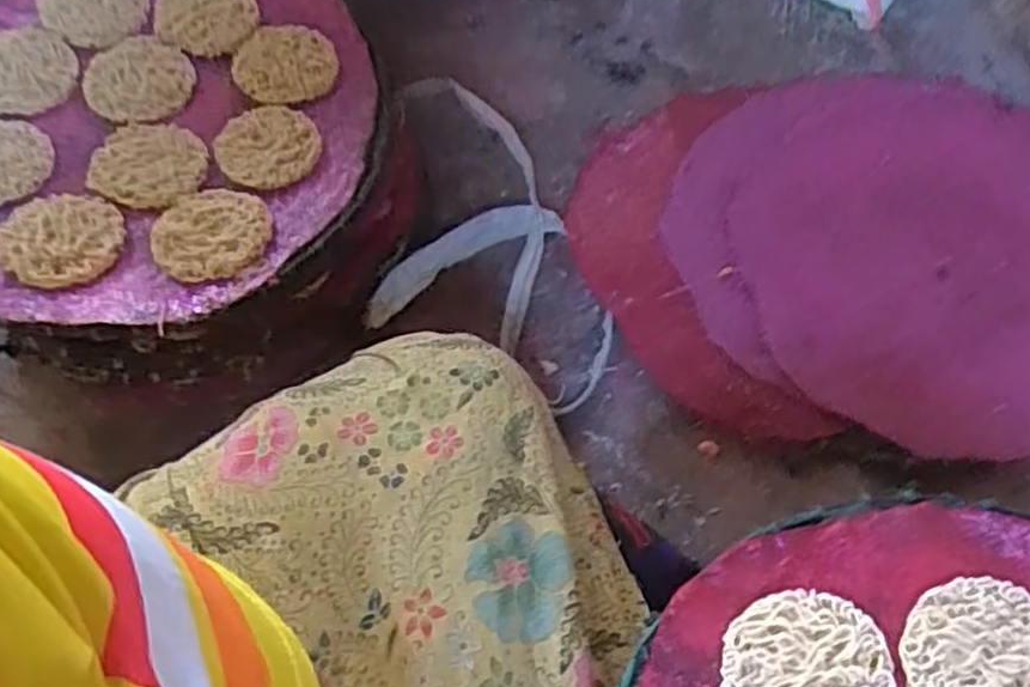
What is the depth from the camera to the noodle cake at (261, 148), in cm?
60.8
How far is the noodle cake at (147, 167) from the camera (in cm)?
59.7
